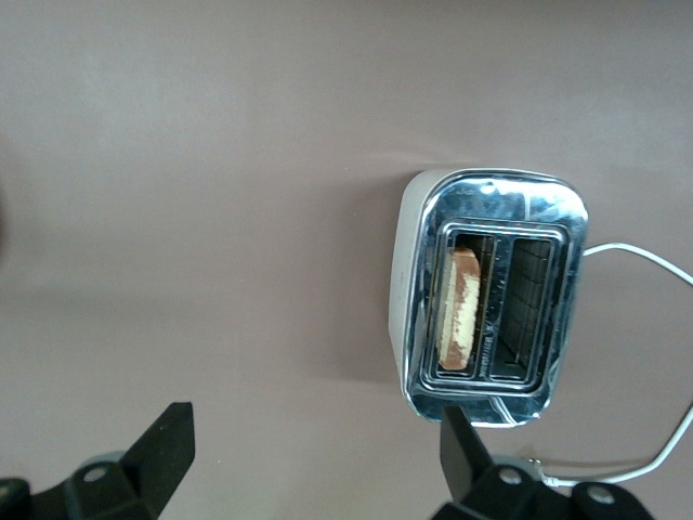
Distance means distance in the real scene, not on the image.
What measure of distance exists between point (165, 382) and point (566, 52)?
686 mm

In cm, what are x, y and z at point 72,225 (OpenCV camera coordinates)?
(-36.7, -4.8, 55.0)

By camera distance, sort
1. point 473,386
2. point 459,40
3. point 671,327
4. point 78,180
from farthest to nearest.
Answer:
point 671,327, point 78,180, point 459,40, point 473,386

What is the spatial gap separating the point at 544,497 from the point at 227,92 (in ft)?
1.74

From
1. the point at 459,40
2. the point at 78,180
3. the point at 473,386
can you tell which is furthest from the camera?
the point at 78,180

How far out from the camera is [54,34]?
1.641 ft

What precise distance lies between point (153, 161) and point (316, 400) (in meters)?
0.39

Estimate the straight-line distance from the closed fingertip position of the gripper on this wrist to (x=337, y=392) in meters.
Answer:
0.46

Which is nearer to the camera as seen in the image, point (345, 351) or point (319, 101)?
point (319, 101)

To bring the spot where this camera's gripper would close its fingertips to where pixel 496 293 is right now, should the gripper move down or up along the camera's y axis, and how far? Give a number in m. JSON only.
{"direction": "up", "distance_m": 0.031}

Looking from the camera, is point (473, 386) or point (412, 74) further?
point (412, 74)

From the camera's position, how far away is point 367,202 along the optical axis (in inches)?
21.35

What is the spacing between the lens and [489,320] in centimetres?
38.7

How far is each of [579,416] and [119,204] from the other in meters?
0.71

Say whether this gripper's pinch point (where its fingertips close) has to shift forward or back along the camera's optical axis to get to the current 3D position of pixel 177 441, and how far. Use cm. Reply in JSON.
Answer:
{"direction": "back", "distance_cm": 2.9}

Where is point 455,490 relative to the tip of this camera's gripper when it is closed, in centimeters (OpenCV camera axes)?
(4.4, 1.2, -3.4)

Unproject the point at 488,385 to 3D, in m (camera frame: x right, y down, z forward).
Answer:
(0.135, 0.119, 0.404)

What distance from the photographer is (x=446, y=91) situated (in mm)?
513

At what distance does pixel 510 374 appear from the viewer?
410 mm

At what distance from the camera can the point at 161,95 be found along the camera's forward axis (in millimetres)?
515

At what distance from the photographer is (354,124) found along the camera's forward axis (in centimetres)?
52.2

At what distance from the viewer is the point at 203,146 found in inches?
20.78

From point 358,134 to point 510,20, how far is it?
224 millimetres

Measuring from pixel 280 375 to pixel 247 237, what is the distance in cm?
20.1

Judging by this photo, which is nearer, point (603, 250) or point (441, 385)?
point (441, 385)

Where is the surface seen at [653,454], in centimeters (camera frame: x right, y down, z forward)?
(45.5, 28.8, 62.1)

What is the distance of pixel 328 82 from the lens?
511 millimetres
